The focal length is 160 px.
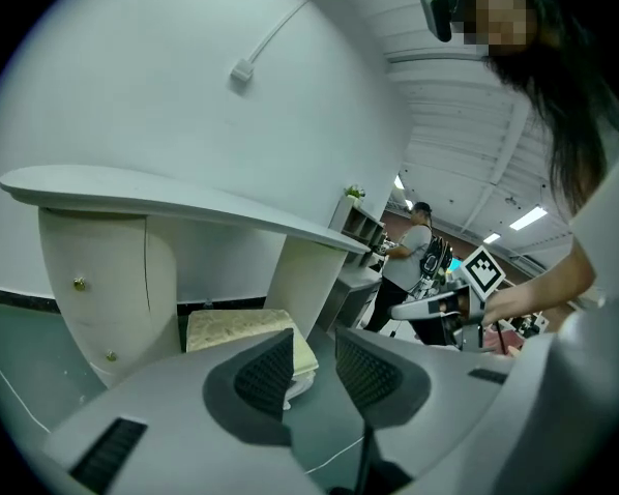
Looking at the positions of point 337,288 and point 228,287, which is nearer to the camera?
point 228,287

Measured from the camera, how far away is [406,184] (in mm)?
3213

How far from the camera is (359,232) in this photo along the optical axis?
1.386 meters

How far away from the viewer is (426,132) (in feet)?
5.028

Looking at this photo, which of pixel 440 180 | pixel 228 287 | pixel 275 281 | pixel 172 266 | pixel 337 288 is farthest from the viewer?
pixel 440 180

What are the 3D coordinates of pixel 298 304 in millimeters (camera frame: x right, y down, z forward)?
(-46, 239, 624)

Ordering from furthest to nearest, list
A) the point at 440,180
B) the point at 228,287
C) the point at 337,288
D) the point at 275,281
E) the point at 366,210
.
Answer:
the point at 440,180 → the point at 366,210 → the point at 337,288 → the point at 228,287 → the point at 275,281

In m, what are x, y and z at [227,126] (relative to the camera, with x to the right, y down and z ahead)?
(-0.365, -0.537, 0.549)

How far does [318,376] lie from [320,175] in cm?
126.3

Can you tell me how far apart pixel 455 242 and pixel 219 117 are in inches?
223.80

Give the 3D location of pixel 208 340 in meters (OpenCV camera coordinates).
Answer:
(-0.254, 0.231, 0.317)

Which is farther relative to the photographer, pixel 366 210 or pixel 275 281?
pixel 366 210

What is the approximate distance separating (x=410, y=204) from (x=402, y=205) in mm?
227

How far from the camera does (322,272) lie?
1.926ft

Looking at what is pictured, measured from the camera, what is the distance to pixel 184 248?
0.630 m

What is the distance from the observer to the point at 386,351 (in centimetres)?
6.0

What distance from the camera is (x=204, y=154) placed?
1.786ft

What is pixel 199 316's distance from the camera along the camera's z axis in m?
0.383

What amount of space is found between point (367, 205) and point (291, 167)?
0.978m

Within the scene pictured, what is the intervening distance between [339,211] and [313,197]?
29.9 centimetres

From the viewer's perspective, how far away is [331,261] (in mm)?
579

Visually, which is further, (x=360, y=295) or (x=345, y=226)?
(x=360, y=295)

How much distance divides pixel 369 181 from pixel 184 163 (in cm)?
141.6
